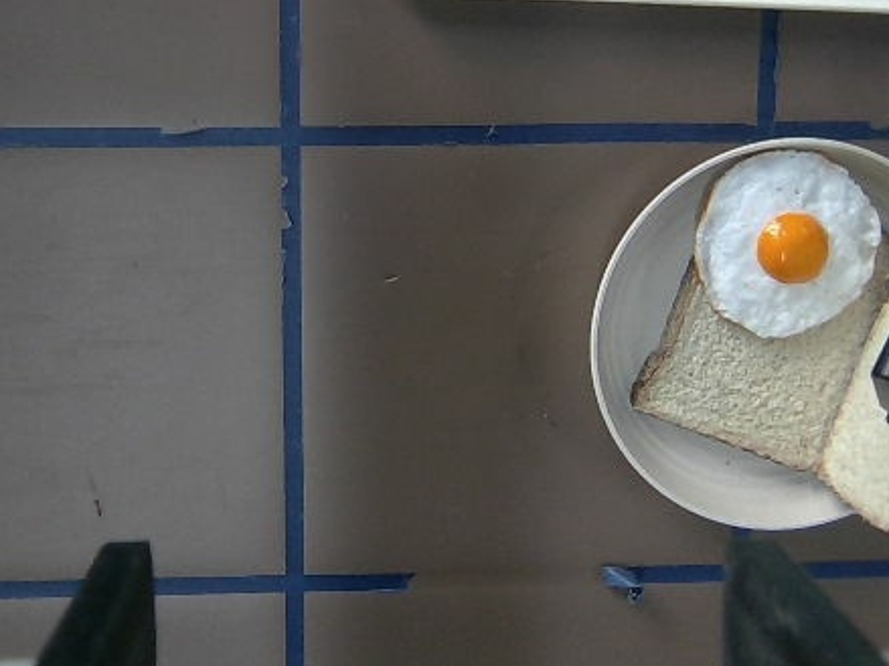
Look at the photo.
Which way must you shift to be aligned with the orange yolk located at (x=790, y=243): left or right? right
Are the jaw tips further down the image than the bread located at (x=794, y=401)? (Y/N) Y
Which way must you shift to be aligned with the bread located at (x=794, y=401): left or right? right
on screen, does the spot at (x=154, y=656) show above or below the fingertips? below
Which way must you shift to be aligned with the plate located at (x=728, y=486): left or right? right
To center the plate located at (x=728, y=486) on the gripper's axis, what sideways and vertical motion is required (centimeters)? right 18, down 11
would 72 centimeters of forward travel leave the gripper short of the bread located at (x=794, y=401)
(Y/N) N
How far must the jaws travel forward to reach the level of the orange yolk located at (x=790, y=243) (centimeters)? 29
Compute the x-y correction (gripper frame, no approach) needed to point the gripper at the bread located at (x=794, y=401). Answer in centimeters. right 21, down 7
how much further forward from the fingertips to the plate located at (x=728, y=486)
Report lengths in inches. 12
